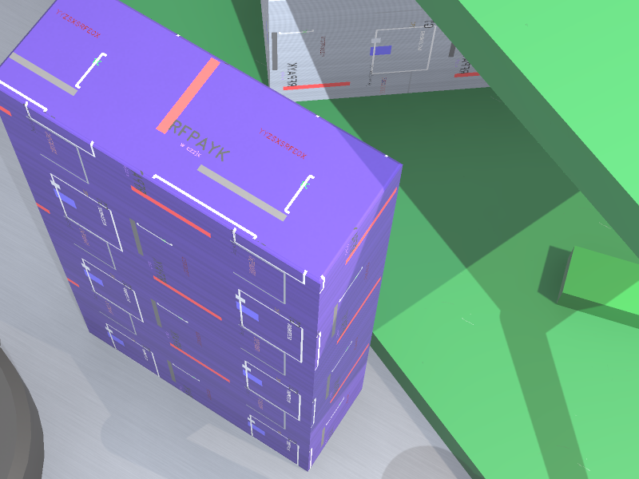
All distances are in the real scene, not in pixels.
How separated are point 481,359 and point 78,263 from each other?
151 millimetres

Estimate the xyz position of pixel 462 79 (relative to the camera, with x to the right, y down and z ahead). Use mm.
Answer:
(55, -62, 520)

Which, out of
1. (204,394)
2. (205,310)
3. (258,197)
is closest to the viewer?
(258,197)

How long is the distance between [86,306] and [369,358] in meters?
0.107

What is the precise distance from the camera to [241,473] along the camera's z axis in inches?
19.01

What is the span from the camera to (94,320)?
47.9 centimetres

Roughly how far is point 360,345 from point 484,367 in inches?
2.91

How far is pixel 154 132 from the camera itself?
32.3cm

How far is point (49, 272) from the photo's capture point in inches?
20.12

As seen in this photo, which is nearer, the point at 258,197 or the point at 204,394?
the point at 258,197

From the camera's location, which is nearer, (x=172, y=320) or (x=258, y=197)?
(x=258, y=197)

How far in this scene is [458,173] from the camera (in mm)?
514

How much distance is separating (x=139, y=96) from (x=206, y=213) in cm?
3.5

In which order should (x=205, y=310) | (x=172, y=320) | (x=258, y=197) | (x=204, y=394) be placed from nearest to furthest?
(x=258, y=197) < (x=205, y=310) < (x=172, y=320) < (x=204, y=394)

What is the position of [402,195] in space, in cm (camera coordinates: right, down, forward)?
(3.1, -1.6, 50.9)

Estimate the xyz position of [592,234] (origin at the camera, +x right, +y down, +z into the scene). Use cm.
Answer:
(10.2, -0.2, 50.5)

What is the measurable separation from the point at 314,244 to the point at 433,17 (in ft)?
0.195

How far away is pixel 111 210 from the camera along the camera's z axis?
0.357 meters

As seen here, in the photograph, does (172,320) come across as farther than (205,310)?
Yes

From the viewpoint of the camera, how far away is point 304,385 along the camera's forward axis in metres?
0.390

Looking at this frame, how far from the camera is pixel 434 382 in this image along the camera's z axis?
481mm

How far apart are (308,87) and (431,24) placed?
2.30 inches

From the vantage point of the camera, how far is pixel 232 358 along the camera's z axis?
0.412 m
